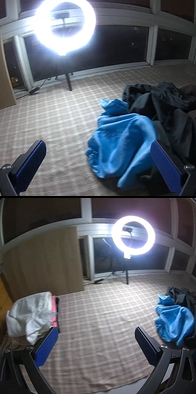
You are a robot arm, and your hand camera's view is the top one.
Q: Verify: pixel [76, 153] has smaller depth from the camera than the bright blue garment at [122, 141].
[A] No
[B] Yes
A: [A] No
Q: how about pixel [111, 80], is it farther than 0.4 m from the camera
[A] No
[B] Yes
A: [B] Yes
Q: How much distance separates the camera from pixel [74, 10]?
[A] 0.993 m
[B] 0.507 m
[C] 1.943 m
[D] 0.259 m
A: [B] 0.507 m
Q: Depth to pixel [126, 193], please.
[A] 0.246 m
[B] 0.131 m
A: [A] 0.246 m
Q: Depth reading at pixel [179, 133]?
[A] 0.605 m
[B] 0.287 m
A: [B] 0.287 m
